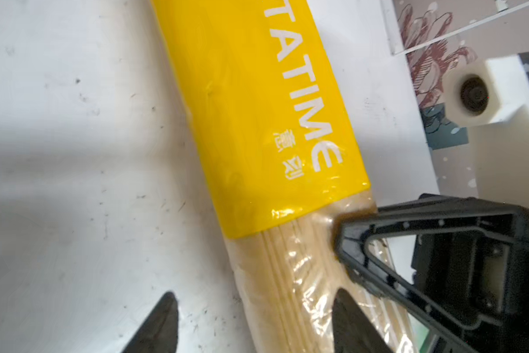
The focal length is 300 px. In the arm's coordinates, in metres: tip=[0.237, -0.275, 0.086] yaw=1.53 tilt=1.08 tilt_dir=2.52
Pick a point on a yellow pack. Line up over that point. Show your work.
Yellow pack: at (280, 159)
Where the gripper would land: (137, 288)
Gap right in the image ≈ 0.034 m
Gap up in the image ≈ 0.054 m
Image right, in the arm's axes = (cos(yaw), sin(yaw)) = (cos(1.53), sin(1.53)) = (0.041, 0.999)
Image up, in the arm's axes = (-sin(yaw), cos(yaw)) = (-0.999, 0.041)
Move = gap right · image right + gap up · image up = 0.034 · (0.041, 0.999) + 0.054 · (-0.999, 0.041) = (-0.053, 0.036) m
Goal = tip + move = (0.237, -0.275) + (-0.053, 0.036) = (0.184, -0.239) m
Length of the move = √((-0.053)² + 0.036²) = 0.064 m
Lined up to begin with (within 0.02 m)? 0.064 ≥ 0.02, so no
